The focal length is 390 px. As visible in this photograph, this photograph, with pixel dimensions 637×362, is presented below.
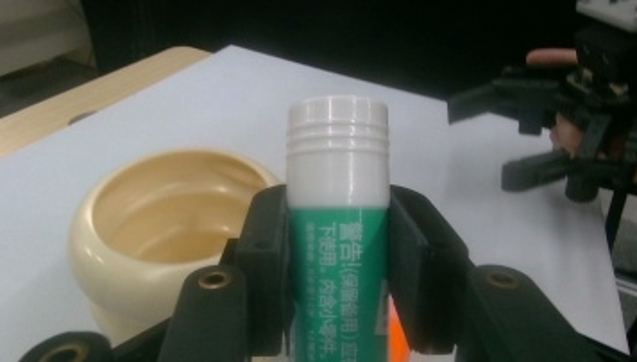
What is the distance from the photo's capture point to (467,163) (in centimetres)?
40.2

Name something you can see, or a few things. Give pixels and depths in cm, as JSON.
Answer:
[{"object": "stick", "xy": [337, 158], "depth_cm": 8.4}]

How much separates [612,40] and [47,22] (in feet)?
5.523

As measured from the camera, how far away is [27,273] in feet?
0.791

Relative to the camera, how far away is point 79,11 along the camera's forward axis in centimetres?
147.3

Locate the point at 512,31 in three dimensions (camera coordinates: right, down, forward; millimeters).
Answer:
(286, -221, 594)

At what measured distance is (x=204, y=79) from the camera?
48.5 cm

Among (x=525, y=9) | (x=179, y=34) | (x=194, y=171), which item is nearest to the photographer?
(x=194, y=171)

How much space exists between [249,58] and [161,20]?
91.7 cm

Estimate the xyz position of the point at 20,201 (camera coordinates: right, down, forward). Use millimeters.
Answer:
(-233, 16, 289)

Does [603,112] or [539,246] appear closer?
[603,112]

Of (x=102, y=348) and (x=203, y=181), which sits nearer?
(x=102, y=348)

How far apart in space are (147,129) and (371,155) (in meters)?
0.354

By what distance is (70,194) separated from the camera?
0.991 feet

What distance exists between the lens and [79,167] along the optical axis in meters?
0.329

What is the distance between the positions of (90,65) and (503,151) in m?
1.957

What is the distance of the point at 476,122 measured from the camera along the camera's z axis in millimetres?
475

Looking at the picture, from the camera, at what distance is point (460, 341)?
72mm
